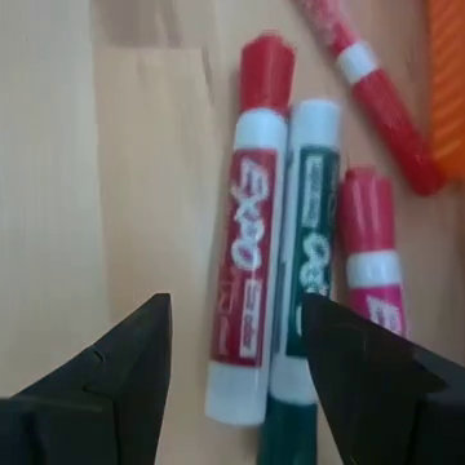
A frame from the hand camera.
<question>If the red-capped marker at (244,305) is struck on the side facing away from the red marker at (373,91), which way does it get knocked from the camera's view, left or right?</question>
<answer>right</answer>
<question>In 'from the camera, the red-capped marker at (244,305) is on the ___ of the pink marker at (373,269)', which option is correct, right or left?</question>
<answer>left</answer>
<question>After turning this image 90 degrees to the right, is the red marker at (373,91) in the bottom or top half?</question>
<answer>bottom</answer>
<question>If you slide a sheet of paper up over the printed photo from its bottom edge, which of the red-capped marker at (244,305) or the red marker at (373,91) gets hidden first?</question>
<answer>the red-capped marker</answer>
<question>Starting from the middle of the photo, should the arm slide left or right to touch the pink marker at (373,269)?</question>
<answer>right</answer>
